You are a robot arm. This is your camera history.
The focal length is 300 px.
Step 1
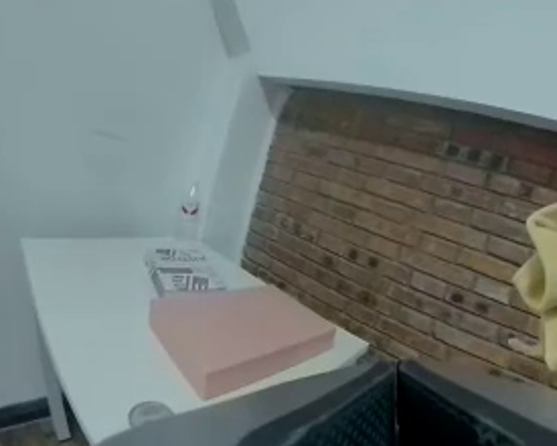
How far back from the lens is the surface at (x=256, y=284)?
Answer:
96.6 cm
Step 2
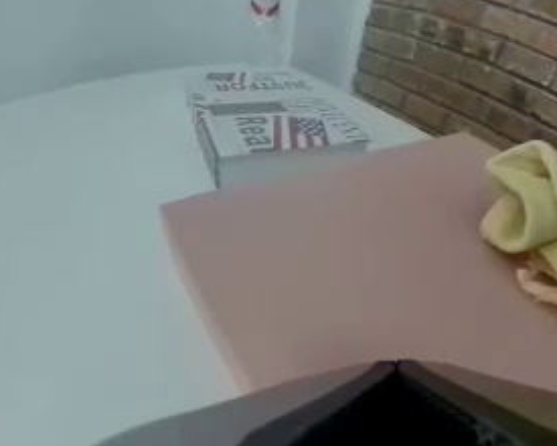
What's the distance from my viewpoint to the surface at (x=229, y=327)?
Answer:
13.6 cm
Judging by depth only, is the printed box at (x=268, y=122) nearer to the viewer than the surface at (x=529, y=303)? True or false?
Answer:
false
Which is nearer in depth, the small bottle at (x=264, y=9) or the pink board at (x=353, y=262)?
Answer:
the pink board
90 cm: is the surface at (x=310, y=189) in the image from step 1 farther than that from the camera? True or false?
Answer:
true
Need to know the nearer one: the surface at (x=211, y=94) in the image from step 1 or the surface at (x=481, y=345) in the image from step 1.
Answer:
the surface at (x=481, y=345) in the image from step 1
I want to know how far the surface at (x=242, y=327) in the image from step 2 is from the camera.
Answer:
13.6 cm
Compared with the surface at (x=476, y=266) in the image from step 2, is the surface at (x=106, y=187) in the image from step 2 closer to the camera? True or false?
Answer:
false
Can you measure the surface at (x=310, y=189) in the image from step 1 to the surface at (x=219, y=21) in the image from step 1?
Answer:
73.5 cm
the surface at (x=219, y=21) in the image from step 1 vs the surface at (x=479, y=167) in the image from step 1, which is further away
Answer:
the surface at (x=219, y=21) in the image from step 1
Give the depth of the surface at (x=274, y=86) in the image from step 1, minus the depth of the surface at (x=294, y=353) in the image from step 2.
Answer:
108.1 cm
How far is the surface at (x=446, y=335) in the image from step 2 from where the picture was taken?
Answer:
12.2 cm
